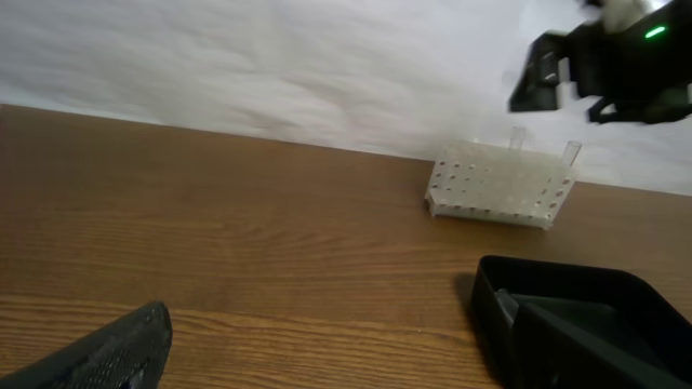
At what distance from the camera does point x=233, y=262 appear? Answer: About 351 mm
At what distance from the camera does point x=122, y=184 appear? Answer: About 438 mm
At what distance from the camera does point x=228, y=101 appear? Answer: About 589 mm
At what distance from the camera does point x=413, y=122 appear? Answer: About 613 mm
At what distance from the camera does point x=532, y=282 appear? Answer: About 361 mm
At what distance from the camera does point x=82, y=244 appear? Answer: About 339 mm
